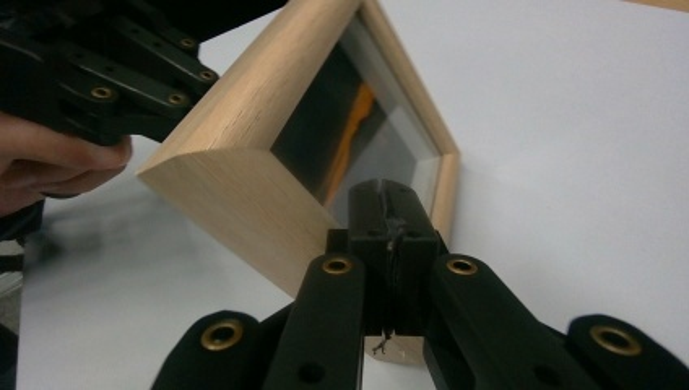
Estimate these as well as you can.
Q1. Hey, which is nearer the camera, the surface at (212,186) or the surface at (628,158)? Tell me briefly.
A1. Looks like the surface at (212,186).

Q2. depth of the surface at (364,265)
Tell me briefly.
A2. 0.070 m.

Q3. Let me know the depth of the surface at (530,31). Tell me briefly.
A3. 0.300 m, roughly.

